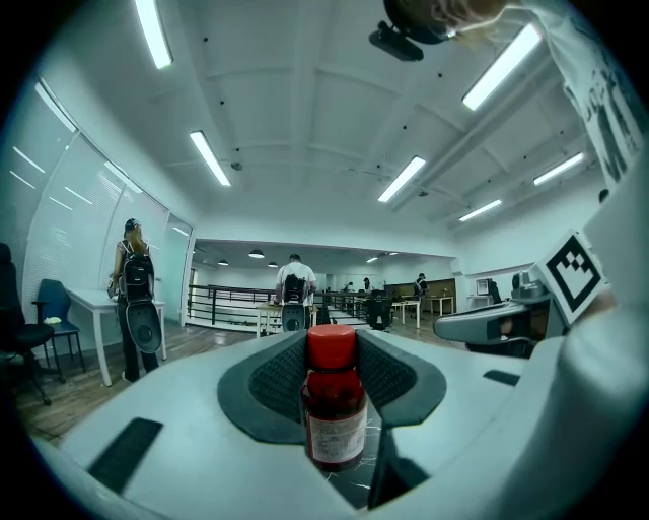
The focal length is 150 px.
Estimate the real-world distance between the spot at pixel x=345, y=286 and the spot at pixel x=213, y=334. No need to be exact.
approx. 419 centimetres
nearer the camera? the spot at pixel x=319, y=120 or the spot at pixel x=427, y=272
the spot at pixel x=319, y=120
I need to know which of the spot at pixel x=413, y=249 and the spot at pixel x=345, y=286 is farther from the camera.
the spot at pixel x=345, y=286
